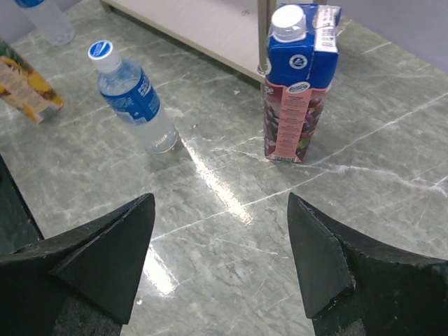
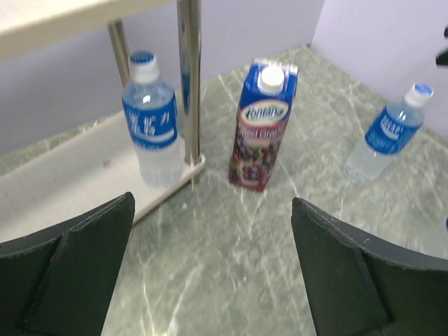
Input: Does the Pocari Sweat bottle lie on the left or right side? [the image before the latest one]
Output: left
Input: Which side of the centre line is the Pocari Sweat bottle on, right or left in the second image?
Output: right
